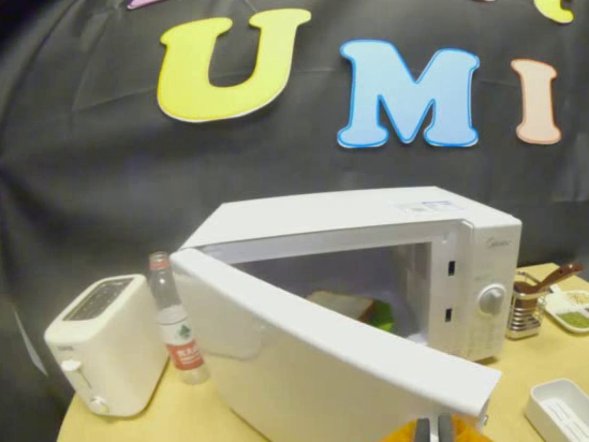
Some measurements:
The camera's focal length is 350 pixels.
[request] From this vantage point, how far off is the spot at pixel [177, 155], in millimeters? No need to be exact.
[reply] About 722 mm.
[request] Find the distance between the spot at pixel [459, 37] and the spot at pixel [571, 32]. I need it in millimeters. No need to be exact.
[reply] About 442 mm.
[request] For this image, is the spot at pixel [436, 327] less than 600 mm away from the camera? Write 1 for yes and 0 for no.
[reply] 1
